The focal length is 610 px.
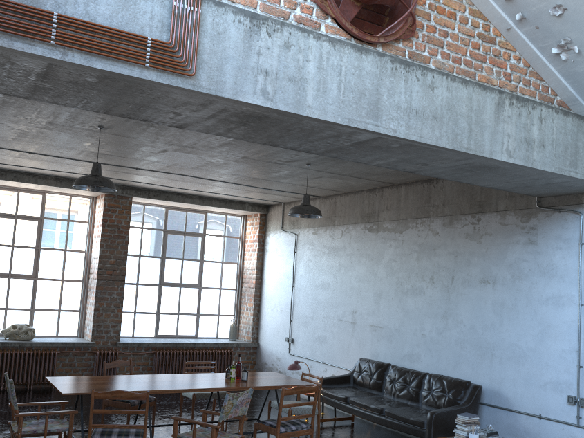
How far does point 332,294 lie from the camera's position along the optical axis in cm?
1130

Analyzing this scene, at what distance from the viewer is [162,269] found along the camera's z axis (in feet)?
43.8

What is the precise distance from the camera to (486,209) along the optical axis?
27.4 feet

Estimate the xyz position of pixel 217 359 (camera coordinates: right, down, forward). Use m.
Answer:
(-1.58, 2.96, 12.92)

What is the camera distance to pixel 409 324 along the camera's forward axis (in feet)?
30.9

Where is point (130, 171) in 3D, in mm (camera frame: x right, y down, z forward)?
(-2761, -802, 10496)

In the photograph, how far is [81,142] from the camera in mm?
8324

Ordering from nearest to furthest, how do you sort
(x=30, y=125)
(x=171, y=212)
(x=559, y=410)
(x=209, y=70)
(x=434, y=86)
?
1. (x=209, y=70)
2. (x=434, y=86)
3. (x=559, y=410)
4. (x=30, y=125)
5. (x=171, y=212)

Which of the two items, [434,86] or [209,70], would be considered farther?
[434,86]

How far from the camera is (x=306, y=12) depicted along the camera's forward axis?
478cm

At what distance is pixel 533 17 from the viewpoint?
5.61m

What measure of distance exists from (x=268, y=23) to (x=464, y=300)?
5.43 m

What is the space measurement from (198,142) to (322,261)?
4.58m

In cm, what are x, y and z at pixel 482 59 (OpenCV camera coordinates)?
(179, -150, 577)

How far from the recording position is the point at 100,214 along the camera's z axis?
12.2 metres

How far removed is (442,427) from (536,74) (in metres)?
4.28

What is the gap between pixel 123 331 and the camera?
42.2 feet

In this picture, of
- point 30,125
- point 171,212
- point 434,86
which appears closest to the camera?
point 434,86

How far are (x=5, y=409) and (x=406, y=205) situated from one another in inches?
273

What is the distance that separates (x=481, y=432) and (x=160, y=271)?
8.16m

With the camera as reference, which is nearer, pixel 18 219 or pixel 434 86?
pixel 434 86

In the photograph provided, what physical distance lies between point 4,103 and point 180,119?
9.10 feet

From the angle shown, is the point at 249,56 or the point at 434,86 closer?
the point at 249,56
